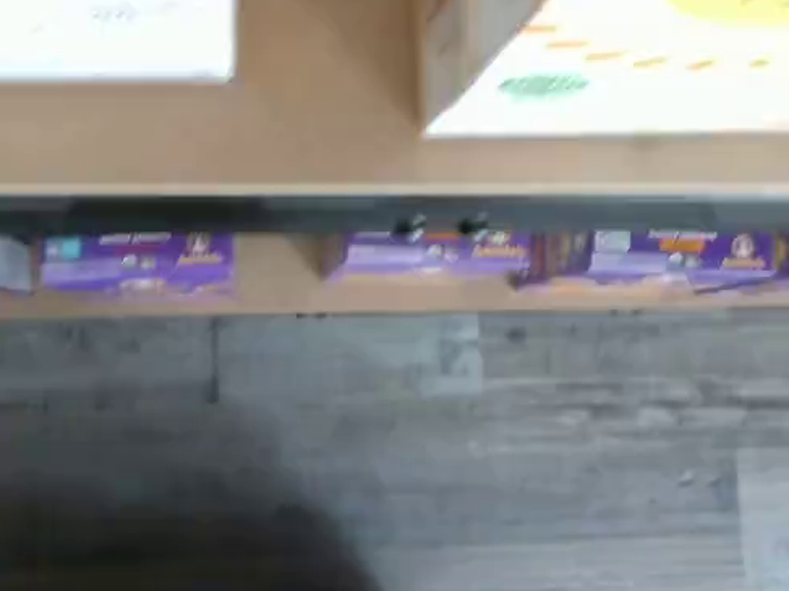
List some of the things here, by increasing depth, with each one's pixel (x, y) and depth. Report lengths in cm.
- purple box: [123, 264], 70.2 cm
- purple box: [375, 253], 71.0 cm
- purple box: [699, 261], 72.6 cm

